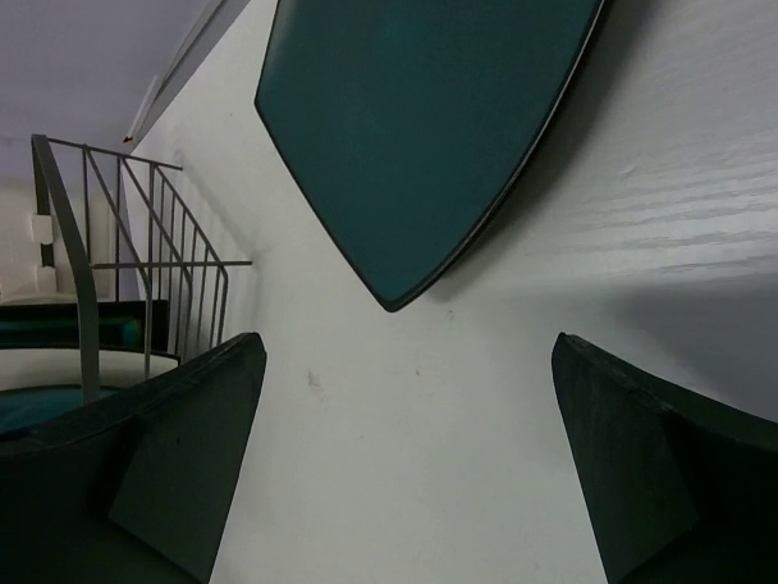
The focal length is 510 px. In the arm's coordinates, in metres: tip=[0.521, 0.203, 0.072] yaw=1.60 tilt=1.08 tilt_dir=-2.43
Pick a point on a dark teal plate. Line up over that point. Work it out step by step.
Dark teal plate: at (413, 83)
Where the gripper would land: (529, 319)
Offset right in the image ≈ -0.039 m
Offset up in the image ≈ 0.089 m
Image right, in the arm's axes = (cos(yaw), sin(yaw)) = (cos(1.60), sin(1.60)) = (-0.029, 1.000)
Image up, in the arm's axes = (-sin(yaw), cos(yaw)) = (-1.000, -0.029)
Move = offset right × image right + offset up × image up = -0.039 × (-0.029, 1.000) + 0.089 × (-1.000, -0.029) = (-0.088, -0.042) m
Goal = tip + move = (0.521, 0.203) + (-0.088, -0.042) = (0.433, 0.161) m
Length of the move = √((-0.088)² + (-0.042)²) = 0.098 m
Already lined up (within 0.02 m)? 0.098 ≥ 0.02, so no
